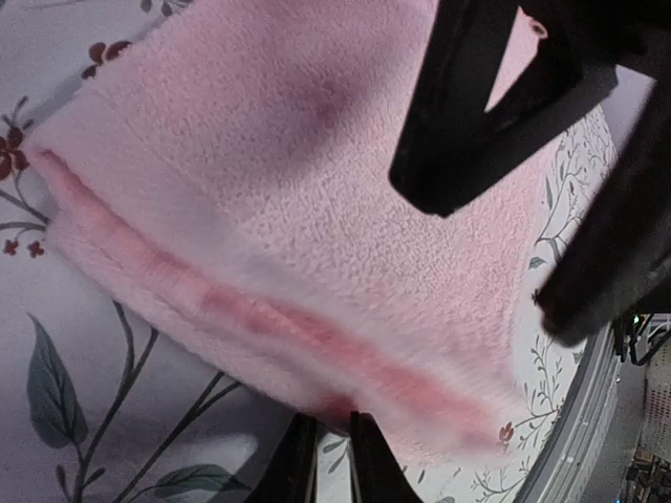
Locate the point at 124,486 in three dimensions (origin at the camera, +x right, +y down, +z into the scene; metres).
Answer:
(-0.052, 0.061, 0.065)

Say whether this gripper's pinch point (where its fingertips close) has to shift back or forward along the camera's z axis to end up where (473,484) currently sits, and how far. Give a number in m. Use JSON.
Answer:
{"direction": "forward", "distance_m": 0.046}

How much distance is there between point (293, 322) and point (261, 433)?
34mm

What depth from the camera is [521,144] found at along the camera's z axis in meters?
0.069

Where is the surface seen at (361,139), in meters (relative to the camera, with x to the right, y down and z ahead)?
(0.009, -0.032, 0.103)

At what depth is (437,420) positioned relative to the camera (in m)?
0.115

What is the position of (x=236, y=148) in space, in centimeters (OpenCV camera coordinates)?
(-2.3, -2.4, 8.2)

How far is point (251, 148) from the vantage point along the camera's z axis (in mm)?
85

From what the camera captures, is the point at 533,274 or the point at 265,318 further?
the point at 533,274

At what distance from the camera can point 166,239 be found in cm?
7.3

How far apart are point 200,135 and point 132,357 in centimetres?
5.5

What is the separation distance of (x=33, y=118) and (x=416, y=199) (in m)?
0.092

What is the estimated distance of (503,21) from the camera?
1.98 inches

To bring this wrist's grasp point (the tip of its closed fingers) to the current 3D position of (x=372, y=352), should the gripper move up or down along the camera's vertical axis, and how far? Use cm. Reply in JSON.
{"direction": "up", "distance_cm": 2.2}

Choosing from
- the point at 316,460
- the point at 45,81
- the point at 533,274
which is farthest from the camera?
the point at 533,274

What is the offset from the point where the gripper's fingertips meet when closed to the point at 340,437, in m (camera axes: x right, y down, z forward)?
(0.002, 0.008, 0.008)

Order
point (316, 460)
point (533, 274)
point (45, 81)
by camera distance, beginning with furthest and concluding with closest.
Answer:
point (533, 274) > point (316, 460) > point (45, 81)

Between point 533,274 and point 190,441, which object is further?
point 533,274

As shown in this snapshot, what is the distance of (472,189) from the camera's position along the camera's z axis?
0.228ft

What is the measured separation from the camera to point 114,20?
0.074 meters

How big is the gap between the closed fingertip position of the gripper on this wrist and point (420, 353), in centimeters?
3.6

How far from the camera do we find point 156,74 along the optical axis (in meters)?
0.074

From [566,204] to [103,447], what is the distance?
29.3 cm

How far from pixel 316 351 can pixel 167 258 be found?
0.043 m

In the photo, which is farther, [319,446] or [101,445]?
[319,446]

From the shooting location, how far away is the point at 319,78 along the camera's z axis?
9.8 centimetres

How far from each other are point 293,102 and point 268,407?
0.084 m
